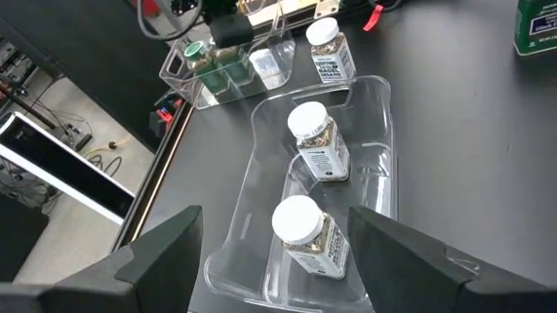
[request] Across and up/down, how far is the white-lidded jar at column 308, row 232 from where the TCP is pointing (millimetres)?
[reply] The offset is 42 millimetres right and 95 millimetres down.
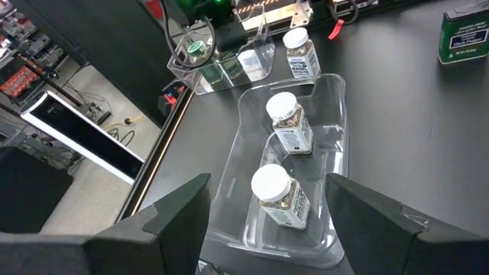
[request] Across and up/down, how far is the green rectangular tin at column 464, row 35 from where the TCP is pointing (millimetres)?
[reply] The offset is 309 millimetres right and 76 millimetres up.
